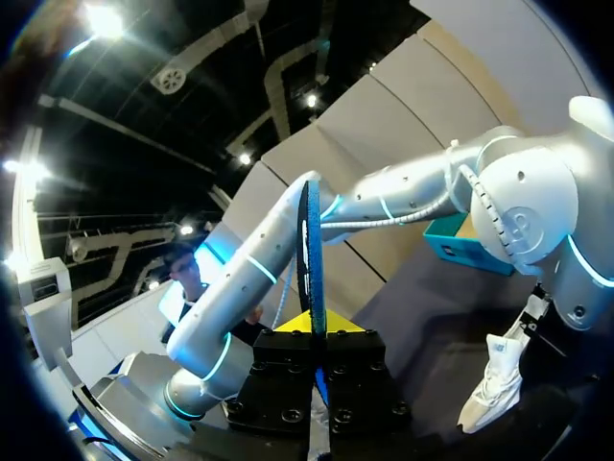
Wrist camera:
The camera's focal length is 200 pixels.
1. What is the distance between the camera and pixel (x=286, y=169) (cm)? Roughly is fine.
161 cm
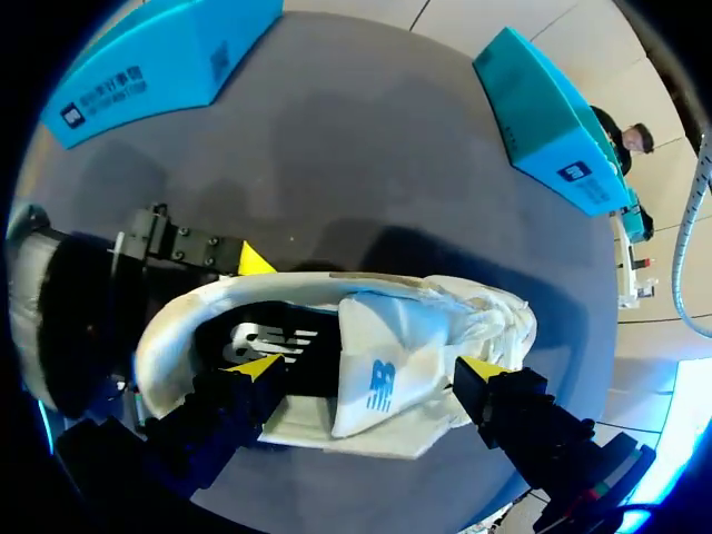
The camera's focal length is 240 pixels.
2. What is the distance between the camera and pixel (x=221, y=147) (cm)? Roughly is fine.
17 cm
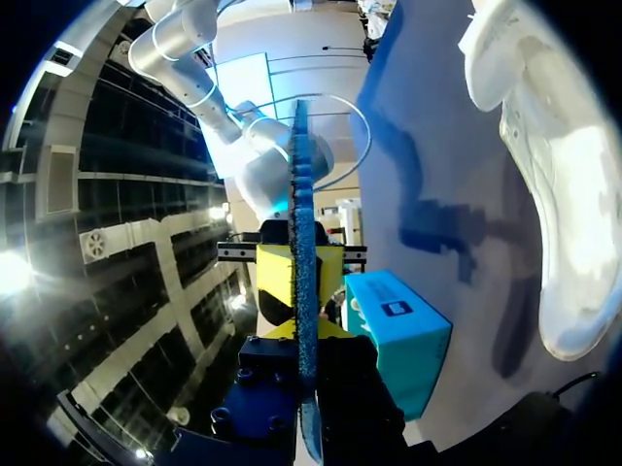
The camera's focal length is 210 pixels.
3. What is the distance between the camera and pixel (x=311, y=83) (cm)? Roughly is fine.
147 cm
